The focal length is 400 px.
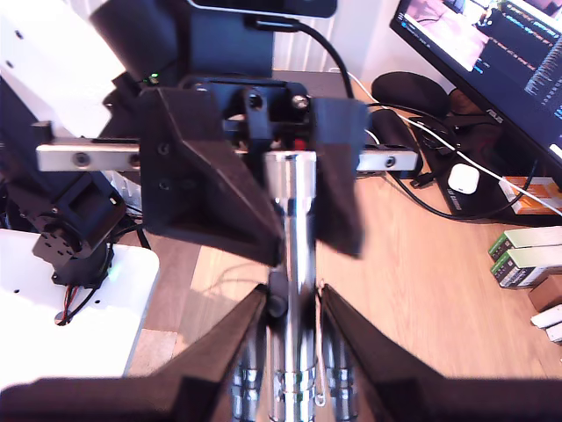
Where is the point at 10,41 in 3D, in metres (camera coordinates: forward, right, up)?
(0.257, -0.177, 0.109)

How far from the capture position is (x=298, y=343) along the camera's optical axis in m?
0.122

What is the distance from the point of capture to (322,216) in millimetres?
150

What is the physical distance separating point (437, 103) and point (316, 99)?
2.474 ft

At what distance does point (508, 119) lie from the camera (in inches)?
24.46

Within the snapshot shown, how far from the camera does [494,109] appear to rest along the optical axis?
642 mm

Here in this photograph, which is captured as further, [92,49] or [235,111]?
[92,49]

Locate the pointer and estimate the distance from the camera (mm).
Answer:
[293,264], 120 mm

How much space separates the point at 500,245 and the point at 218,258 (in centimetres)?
41.1

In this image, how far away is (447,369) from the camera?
1.589ft

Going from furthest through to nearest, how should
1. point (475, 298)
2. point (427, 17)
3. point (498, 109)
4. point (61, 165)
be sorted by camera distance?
point (427, 17), point (498, 109), point (475, 298), point (61, 165)

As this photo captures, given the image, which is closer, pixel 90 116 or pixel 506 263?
pixel 90 116

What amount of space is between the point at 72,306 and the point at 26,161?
7.82 inches

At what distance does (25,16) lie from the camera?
10.01 inches

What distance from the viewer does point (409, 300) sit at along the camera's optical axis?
543 millimetres

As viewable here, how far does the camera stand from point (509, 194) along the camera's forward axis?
67.2cm

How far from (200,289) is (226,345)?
0.435 metres

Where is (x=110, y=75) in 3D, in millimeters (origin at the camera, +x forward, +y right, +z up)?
(272, -119, 92)
